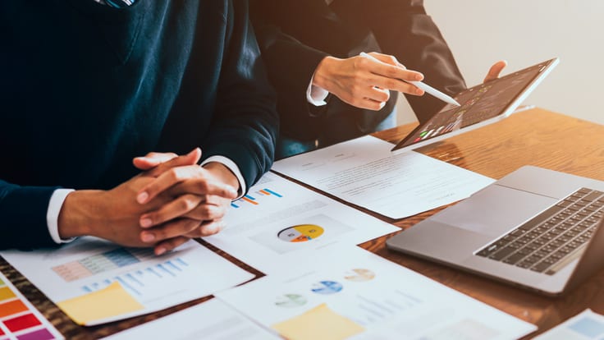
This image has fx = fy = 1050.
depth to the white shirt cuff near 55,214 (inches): 45.3
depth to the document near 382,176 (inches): 55.3
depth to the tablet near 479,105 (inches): 56.7
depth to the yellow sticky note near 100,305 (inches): 41.5
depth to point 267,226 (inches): 48.5
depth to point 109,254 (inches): 45.8
